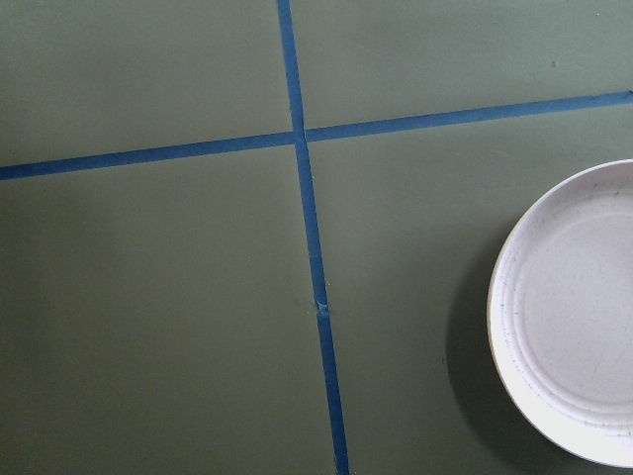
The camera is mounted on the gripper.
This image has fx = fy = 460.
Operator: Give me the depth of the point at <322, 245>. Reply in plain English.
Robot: Depth: 36.3 centimeters.
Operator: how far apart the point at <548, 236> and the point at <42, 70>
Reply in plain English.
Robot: Estimated: 41.6 centimeters.
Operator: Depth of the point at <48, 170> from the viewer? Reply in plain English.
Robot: 35.7 centimeters from the camera.
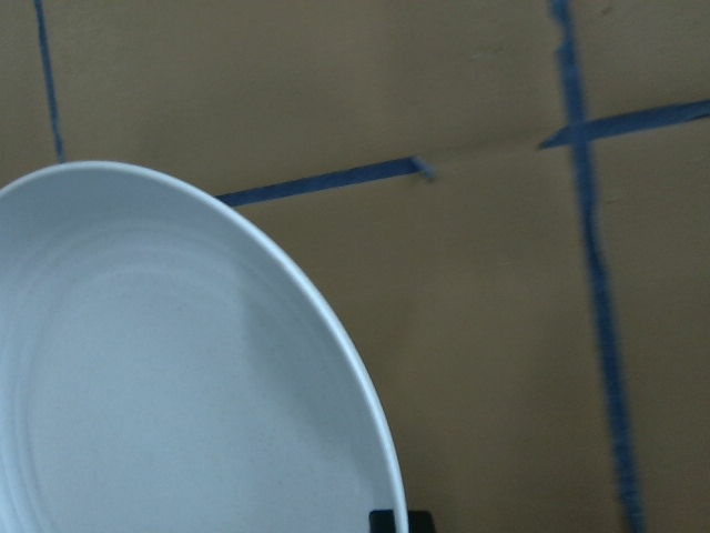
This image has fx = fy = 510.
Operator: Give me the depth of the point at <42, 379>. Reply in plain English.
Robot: Depth: 21.4 centimeters.
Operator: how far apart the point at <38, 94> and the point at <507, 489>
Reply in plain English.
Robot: Estimated: 47.8 centimeters.
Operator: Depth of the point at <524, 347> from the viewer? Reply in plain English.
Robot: 28.8 centimeters from the camera.
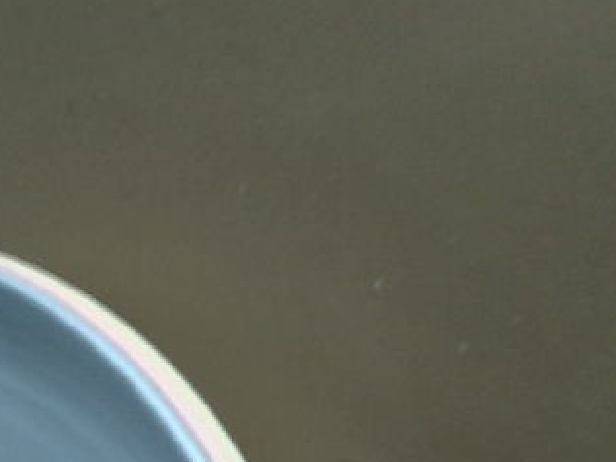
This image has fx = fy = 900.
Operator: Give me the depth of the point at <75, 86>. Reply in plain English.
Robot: Depth: 24.5 centimeters.
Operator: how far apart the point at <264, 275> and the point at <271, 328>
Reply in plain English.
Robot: Estimated: 1.4 centimeters.
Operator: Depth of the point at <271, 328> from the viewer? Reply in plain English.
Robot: 22.7 centimeters from the camera.
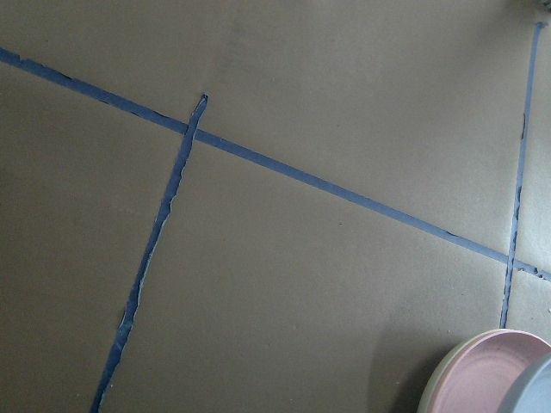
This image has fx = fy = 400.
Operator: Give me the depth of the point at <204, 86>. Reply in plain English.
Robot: Depth: 35.6 centimeters.
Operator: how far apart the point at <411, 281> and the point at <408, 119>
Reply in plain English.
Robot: Estimated: 17.9 centimeters.
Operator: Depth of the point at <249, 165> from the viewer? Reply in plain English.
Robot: 36.3 centimeters from the camera.
